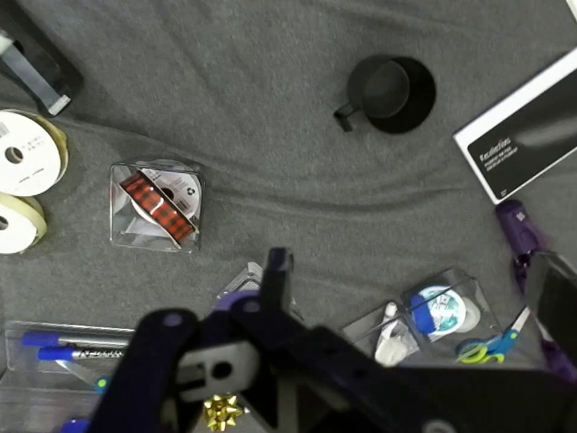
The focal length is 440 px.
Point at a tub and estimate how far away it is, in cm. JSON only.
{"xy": [125, 237], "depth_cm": 58.4}
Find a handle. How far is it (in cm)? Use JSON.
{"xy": [343, 115], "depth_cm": 53.8}
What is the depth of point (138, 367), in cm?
9.1
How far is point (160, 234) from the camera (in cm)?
58.2
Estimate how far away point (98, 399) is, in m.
0.676
